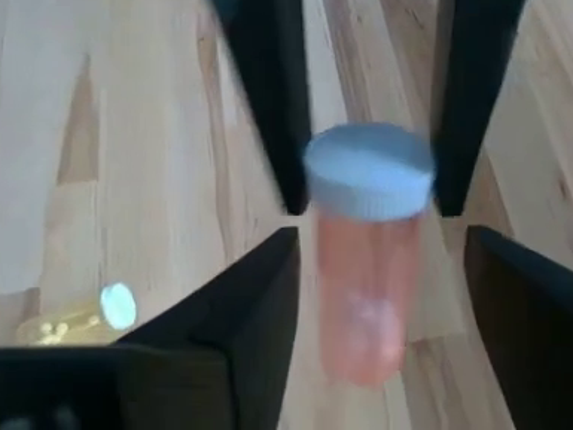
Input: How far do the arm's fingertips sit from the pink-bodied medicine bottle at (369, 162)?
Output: 0.024m away.
